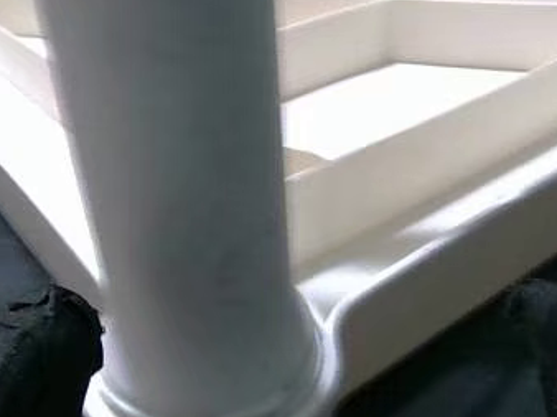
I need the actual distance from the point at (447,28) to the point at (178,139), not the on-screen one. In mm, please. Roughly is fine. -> about 275 millimeters
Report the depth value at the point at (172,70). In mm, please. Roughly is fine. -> about 96 millimeters
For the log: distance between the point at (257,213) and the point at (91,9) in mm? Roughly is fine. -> about 40 millimeters
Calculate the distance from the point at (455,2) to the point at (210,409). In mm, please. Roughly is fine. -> about 274 millimeters
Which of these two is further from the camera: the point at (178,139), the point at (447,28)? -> the point at (447,28)
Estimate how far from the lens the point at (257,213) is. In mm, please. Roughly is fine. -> about 112 millimeters
